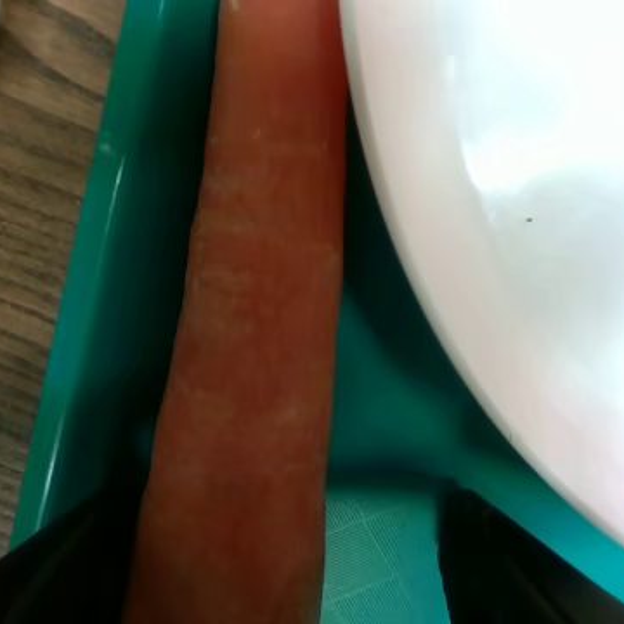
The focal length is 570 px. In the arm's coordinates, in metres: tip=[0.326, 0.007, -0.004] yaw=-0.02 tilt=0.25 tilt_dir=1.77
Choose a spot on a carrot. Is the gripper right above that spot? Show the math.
Carrot: pixel (227, 548)
Going straight down, the gripper lands at: (283, 512)
Gap right in the image ≈ -0.005 m
Gap up in the image ≈ 0.011 m (measured parallel to the ground, though from here the point appears below the landing spot)
Image right, in the arm's axes = (cos(yaw), sin(yaw)) = (cos(-0.02), sin(-0.02)) = (1.000, -0.020)
Image up, in the arm's axes = (-sin(yaw), cos(yaw)) = (0.020, 1.000)
Move = gap right × image right + gap up × image up = -0.005 × (1.000, -0.020) + 0.011 × (0.020, 1.000) = (-0.005, 0.011) m
Target = tip + move = (0.326, 0.007) + (-0.005, 0.011) = (0.321, 0.018) m
Length of the move = √((-0.005)² + 0.011²) = 0.012 m
Lined up (within 0.02 m)? 0.012 < 0.02, so yes
